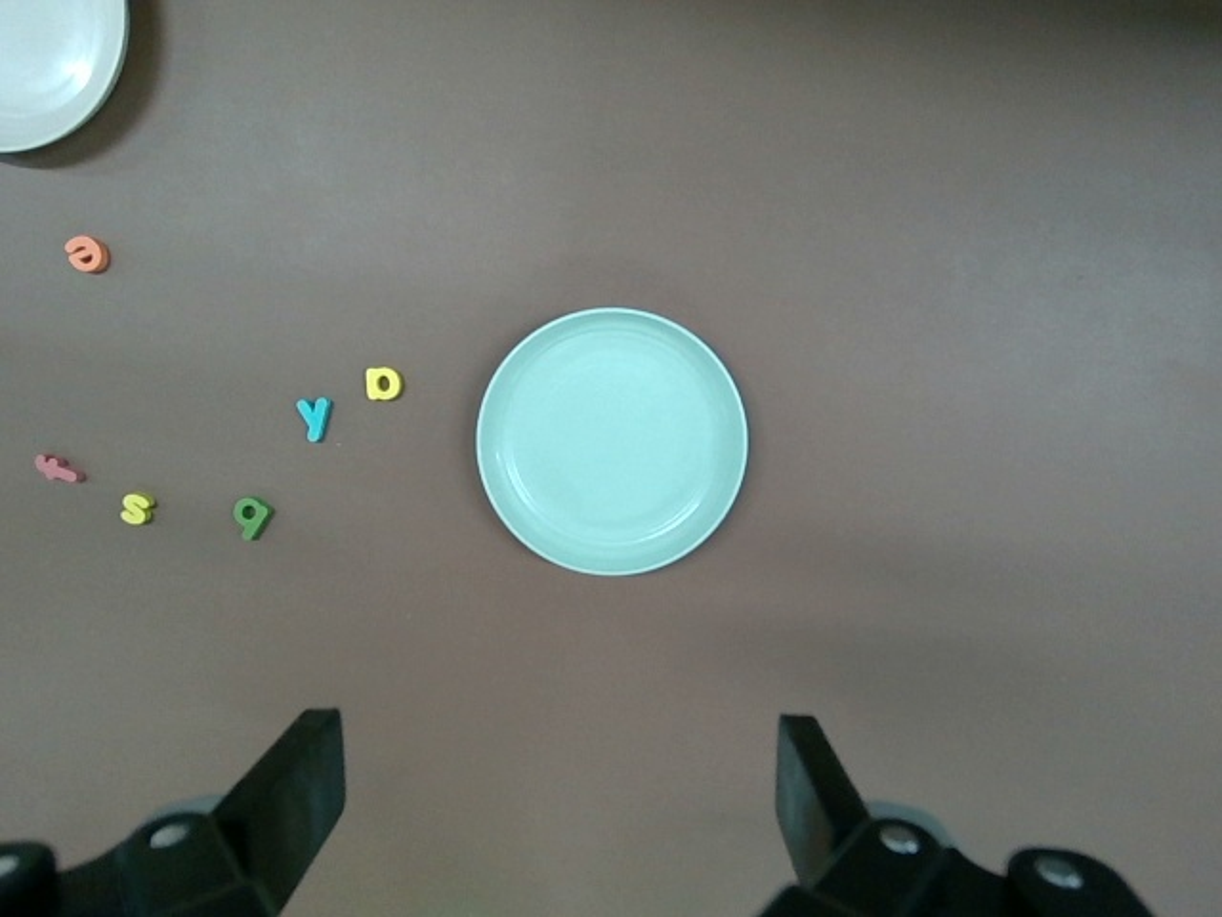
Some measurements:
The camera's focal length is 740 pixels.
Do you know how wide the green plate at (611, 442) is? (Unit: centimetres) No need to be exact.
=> 20 cm
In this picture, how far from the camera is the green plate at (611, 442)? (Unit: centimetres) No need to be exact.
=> 56 cm
